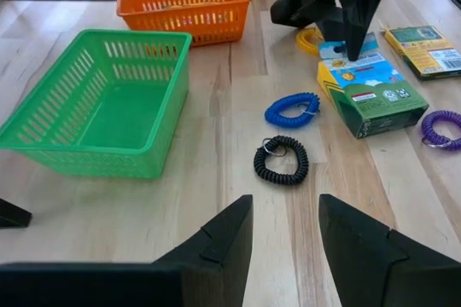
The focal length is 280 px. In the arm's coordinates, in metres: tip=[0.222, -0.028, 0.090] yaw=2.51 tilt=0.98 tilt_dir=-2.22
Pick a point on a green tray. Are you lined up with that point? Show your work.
Green tray: at (90, 124)
Spot straight below the gripper: (275, 273)
Error right in the image ≈ -0.179 m
Error up in the image ≈ 0.137 m
Image right, in the arm's axes = (cos(yaw), sin(yaw)) = (cos(2.51), sin(2.51)) = (-0.807, 0.590)
Image up, in the arm's axes = (-sin(yaw), cos(yaw)) = (-0.590, -0.807)
Move = error right * image right + error up * image up = -0.179 * (-0.807, 0.590) + 0.137 * (-0.590, -0.807) = (0.064, -0.216) m
New position = tip + move = (0.222, -0.028) + (0.064, -0.216) = (0.286, -0.244) m
Distance to move = sqrt(0.064^2 + (-0.216)^2) = 0.225 m
Lined up (within 0.02 m)? 0.225 >= 0.02, so no
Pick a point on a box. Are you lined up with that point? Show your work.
Box: at (381, 105)
Spot straight below the gripper: (275, 273)
Error right in the image ≈ 0.104 m
Error up in the image ≈ 0.144 m
Image right, in the arm's axes = (cos(yaw), sin(yaw)) = (cos(2.51), sin(2.51)) = (-0.807, 0.590)
Image up, in the arm's axes = (-sin(yaw), cos(yaw)) = (-0.590, -0.807)
Move = error right * image right + error up * image up = 0.104 * (-0.807, 0.590) + 0.144 * (-0.590, -0.807) = (-0.169, -0.055) m
New position = tip + move = (0.222, -0.028) + (-0.169, -0.055) = (0.053, -0.083) m
Distance to move = sqrt((-0.169)^2 + (-0.055)^2) = 0.178 m
Lined up (within 0.02 m)? 0.178 >= 0.02, so no
